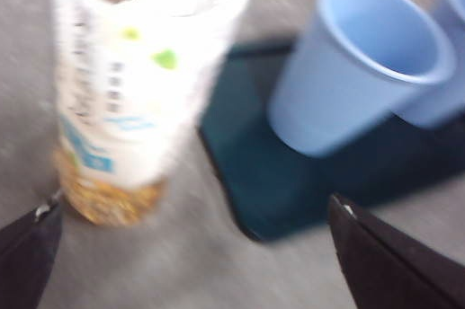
the blue cup seen at (322, 103) depth (mm) ... 260
forward reach from the jaw tips to the dark tray seen at (278, 189) (mm) ... 147
the blue cup seen at (322, 103) left/right from fingers (mm; count right as positive) ... +79
